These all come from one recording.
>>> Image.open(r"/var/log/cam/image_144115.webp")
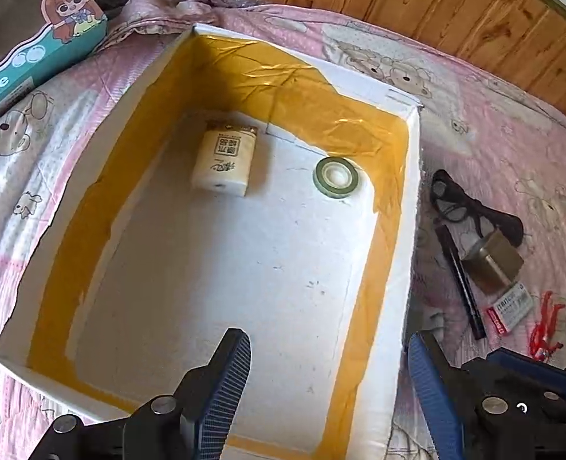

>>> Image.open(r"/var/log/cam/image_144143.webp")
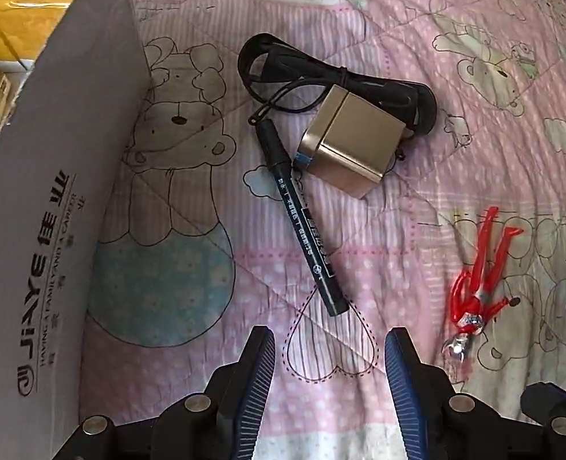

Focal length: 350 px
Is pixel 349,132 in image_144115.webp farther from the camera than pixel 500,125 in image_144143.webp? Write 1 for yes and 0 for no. 1
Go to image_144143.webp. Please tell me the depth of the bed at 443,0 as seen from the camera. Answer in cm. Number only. 29.3
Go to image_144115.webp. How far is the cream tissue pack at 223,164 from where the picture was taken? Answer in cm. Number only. 32.6
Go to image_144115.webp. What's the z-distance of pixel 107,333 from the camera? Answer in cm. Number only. 26.4
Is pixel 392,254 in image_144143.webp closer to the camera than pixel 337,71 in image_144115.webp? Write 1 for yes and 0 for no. 1
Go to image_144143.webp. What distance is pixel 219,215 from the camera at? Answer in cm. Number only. 22.0
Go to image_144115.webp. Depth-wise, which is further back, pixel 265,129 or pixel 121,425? pixel 265,129
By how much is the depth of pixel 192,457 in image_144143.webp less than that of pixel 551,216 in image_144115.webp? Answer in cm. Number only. 37.5
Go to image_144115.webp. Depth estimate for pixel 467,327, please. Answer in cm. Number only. 32.7
